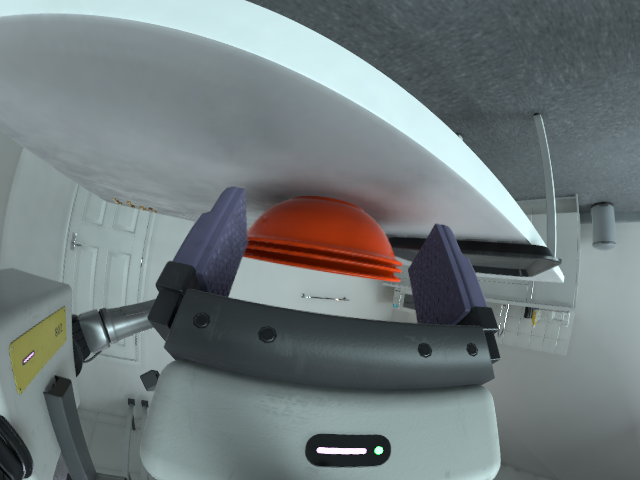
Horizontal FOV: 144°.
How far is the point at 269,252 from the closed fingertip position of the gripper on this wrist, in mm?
62

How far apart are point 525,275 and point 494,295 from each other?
175.1cm

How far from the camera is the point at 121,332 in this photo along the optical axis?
446mm

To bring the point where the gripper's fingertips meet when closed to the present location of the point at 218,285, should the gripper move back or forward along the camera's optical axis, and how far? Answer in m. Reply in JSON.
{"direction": "back", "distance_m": 0.037}

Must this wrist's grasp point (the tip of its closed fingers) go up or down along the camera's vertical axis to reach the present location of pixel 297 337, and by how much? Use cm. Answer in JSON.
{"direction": "down", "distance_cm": 2.8}

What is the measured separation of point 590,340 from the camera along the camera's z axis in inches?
48.25

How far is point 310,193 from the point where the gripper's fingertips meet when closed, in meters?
0.079

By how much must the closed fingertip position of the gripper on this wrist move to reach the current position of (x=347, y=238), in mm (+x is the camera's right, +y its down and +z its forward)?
(10, 2, 40)

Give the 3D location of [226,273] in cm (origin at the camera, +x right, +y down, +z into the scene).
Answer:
(-4.1, 1.5, 10.6)

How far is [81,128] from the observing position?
10.0cm

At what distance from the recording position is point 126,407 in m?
1.619

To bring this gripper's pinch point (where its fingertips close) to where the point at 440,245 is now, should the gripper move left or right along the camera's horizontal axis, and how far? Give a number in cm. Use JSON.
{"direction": "right", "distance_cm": 4.9}

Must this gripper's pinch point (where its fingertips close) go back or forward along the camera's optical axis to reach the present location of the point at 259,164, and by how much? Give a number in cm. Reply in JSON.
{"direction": "forward", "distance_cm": 2.0}

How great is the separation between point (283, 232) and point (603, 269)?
111.40 inches

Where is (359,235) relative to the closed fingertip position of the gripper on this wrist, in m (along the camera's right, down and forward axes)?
(0.019, 0.000, 0.046)

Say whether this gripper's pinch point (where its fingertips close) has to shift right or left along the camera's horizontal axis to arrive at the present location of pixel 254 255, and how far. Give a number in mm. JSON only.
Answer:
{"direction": "left", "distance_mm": 54}

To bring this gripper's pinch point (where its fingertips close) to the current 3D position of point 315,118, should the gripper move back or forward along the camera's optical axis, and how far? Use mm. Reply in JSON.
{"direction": "back", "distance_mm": 39}

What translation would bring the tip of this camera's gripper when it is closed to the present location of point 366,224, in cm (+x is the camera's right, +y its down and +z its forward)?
(2.6, -0.8, 5.8)

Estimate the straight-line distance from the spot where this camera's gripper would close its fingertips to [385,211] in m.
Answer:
0.101

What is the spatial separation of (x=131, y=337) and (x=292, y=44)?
8.473ft
